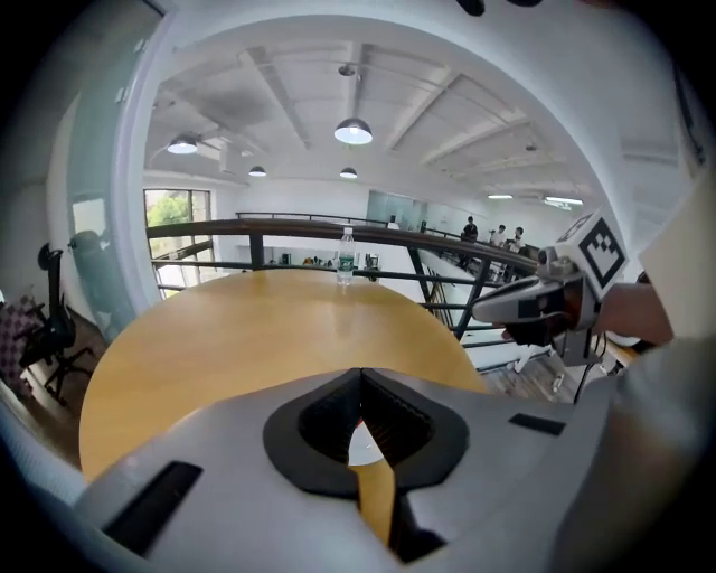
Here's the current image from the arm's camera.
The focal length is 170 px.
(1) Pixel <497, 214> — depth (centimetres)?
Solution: Estimated at 566.0 centimetres.
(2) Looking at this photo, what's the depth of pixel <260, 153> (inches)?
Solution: About 180.3 inches.
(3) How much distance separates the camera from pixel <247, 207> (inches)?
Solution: About 214.4 inches.
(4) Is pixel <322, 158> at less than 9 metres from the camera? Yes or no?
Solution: Yes.
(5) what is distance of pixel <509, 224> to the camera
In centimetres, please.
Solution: The depth is 516.3 centimetres.
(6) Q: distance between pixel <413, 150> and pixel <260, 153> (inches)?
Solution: That's roughly 211.9 inches.
